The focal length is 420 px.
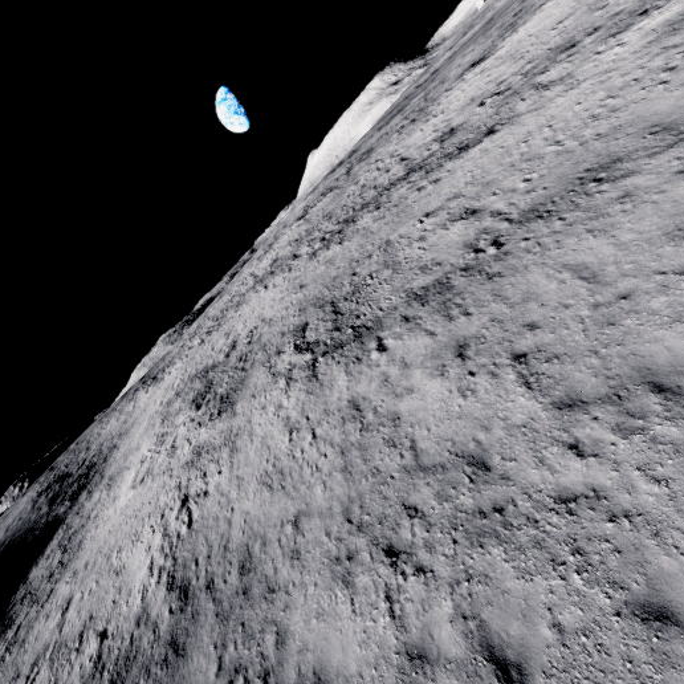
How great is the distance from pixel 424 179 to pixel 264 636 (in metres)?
24.9

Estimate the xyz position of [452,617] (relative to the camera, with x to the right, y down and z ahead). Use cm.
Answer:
(210, 520, 769)

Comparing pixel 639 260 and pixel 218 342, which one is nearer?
pixel 639 260

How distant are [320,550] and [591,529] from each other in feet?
23.1

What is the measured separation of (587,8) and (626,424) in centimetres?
2746

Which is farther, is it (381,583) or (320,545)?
(320,545)

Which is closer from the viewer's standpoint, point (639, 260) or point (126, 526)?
point (639, 260)

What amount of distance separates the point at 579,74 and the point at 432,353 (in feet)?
52.2

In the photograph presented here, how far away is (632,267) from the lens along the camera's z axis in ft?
32.9

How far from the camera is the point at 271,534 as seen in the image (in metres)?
13.5

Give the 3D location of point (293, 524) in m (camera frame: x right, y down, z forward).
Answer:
(-1.45, 5.63, 13.01)

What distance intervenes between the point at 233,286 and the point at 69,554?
156ft

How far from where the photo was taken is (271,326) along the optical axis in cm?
3082

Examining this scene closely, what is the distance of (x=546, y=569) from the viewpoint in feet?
23.2

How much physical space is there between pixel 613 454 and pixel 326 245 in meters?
30.1

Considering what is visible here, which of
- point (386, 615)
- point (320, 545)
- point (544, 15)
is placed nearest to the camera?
point (386, 615)

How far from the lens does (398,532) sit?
9.92 m

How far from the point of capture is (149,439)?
130 ft

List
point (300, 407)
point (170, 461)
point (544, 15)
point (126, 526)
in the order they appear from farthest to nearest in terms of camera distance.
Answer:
point (544, 15) → point (170, 461) → point (126, 526) → point (300, 407)

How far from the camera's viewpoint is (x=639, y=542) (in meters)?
6.36

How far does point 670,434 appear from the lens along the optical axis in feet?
23.1

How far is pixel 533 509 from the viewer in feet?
26.0

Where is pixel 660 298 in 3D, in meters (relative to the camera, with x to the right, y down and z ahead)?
(7.07, -0.95, 8.91)
